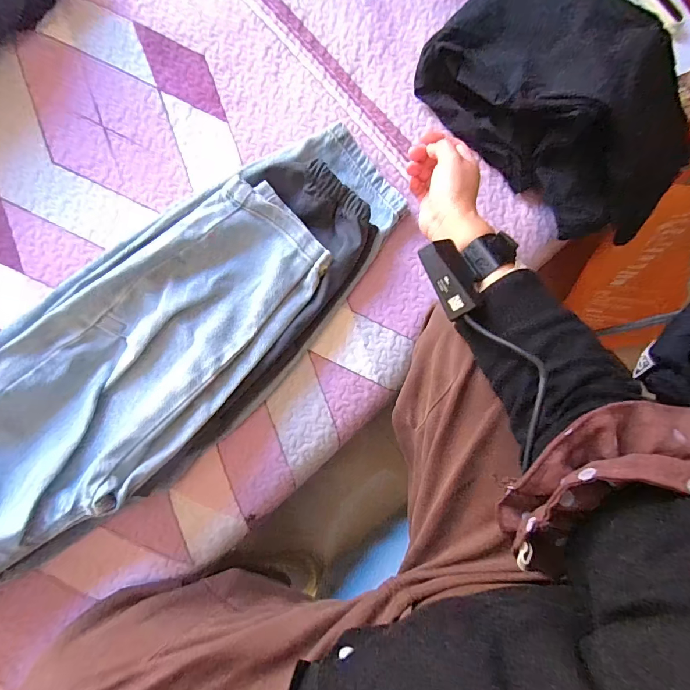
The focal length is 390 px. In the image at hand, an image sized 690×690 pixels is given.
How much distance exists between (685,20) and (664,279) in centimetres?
45.9

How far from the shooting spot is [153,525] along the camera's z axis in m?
0.467

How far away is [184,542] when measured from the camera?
1.550 feet

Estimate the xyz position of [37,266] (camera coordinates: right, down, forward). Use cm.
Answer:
(-37.9, -9.7, 49.5)

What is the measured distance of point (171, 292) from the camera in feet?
1.456

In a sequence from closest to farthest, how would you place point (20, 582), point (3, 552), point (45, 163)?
1. point (3, 552)
2. point (20, 582)
3. point (45, 163)

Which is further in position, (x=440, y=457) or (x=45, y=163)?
(x=45, y=163)

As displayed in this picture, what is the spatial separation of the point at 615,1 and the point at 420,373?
51.0 cm

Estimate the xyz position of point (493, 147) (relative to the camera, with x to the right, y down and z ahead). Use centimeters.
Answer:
(20.4, -27.1, 52.6)

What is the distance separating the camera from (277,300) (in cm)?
45.4

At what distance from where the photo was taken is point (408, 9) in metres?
0.563

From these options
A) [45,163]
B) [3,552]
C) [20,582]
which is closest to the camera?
[3,552]

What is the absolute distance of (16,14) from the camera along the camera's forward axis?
1.687 ft

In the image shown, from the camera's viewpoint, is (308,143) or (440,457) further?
(308,143)

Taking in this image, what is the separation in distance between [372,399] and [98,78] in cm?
55.1

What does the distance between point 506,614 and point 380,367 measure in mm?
320

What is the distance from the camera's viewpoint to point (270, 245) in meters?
0.469

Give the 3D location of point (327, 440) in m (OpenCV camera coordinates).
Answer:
(-0.022, 0.123, 0.502)

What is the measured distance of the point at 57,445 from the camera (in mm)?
426

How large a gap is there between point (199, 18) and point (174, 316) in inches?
16.69

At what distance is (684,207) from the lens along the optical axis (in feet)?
2.215

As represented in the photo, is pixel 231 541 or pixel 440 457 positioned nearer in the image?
pixel 440 457

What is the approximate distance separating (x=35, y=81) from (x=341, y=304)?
490 millimetres
